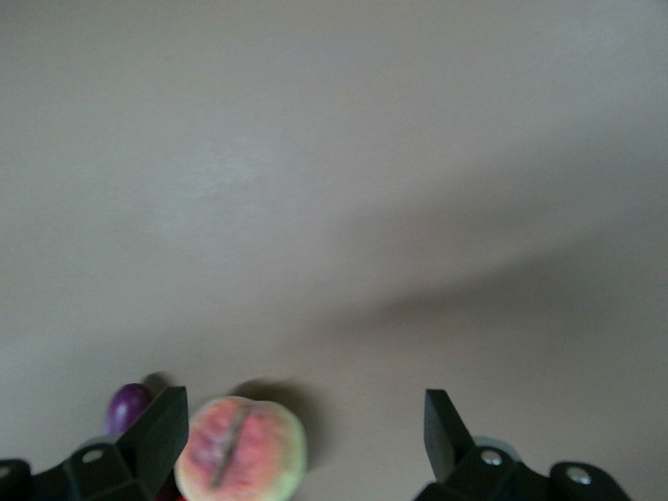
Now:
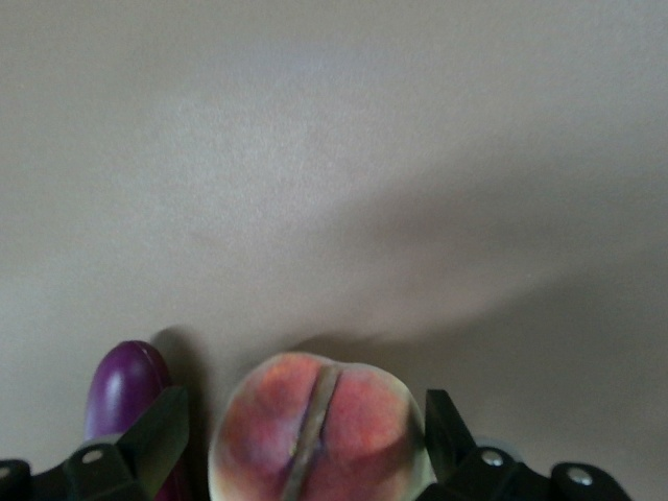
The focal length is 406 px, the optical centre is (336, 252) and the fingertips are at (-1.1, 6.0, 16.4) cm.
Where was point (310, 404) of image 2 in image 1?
[231, 430]
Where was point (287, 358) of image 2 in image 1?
[222, 402]
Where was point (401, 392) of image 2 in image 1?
[285, 426]
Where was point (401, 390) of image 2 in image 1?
[285, 425]
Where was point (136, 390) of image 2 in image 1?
[135, 412]
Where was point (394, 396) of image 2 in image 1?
[279, 428]
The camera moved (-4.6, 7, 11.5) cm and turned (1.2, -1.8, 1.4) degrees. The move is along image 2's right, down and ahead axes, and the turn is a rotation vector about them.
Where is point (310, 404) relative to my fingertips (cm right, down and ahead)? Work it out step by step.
In image 1: (231, 430)
Lens distortion: small
With the camera's turn undone = (231, 430) rotated by (-1.2, 1.8, -1.4) degrees = (248, 441)
Parallax in x = 248 - 310 = -62 px
Pixels from centre = 248 - 336 = -88 px
Depth = (focal length * move right - pixels from centre * move ahead) / parallax = (406 * (-4.6) - (-88) * 11.5) / (-62) = (-1867.6 - (-1012)) / (-62) = -855.6 / (-62) = 13.8 cm
Right of the camera = (x - centre x) * depth / focal length = (310 - 336) * 13.8 / 406 = -0.9 cm
Down from the camera = (y - centre y) * depth / focal length = (404 - 252) * 13.8 / 406 = 5.2 cm
Offset = (right, down, depth) - fingertips = (-0.9, 5.2, 13.8) - (-1.1, 6.0, 16.4) = (0.2, -0.8, -2.6) cm
Between the fingers? maybe
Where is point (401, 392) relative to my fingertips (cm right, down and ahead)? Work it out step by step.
In image 1: (285, 426)
Lens distortion: small
With the camera's turn undone = (285, 426) rotated by (-1.2, 1.8, -1.4) degrees = (302, 437)
Parallax in x = 302 - 401 = -99 px
Pixels from centre = 302 - 336 = -34 px
Depth = (focal length * move right - pixels from centre * move ahead) / parallax = (406 * (-4.6) - (-34) * 11.5) / (-99) = (-1867.6 - (-391)) / (-99) = -1476.6 / (-99) = 14.9 cm
Right of the camera = (x - centre x) * depth / focal length = (401 - 336) * 14.9 / 406 = 2.4 cm
Down from the camera = (y - centre y) * depth / focal length = (392 - 252) * 14.9 / 406 = 5.1 cm
Offset = (right, down, depth) - fingertips = (2.4, 5.1, 14.9) - (-1.1, 6.0, 16.4) = (3.5, -0.9, -1.5) cm
Between the fingers? maybe
